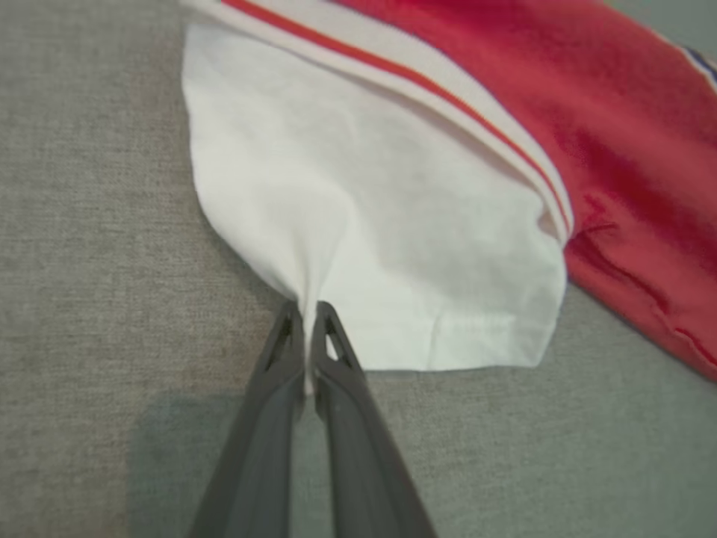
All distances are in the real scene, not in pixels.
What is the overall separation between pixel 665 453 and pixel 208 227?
8.83 inches

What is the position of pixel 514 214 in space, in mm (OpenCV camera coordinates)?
(50, -18, 125)

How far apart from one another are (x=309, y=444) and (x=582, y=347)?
129 millimetres

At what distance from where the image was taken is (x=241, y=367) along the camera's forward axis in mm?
105

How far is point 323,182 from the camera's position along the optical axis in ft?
0.409

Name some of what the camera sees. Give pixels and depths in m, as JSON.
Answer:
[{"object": "white sleeve", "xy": [376, 225], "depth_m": 0.128}]

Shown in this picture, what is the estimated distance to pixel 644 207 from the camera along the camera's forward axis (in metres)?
0.159

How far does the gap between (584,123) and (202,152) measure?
0.133 m

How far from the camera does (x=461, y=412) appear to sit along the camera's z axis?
134 mm

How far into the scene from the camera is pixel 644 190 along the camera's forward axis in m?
0.154

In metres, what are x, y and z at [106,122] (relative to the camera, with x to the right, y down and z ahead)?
(-0.083, -0.049, 0.112)

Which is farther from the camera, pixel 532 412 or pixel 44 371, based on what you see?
pixel 532 412

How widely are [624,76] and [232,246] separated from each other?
145 mm

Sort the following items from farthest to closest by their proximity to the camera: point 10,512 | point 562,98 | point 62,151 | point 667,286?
point 667,286
point 562,98
point 62,151
point 10,512

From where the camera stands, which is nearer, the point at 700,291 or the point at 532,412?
the point at 532,412

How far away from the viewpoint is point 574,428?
154 mm

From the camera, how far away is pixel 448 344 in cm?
13.3

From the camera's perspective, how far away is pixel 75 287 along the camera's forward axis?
93mm
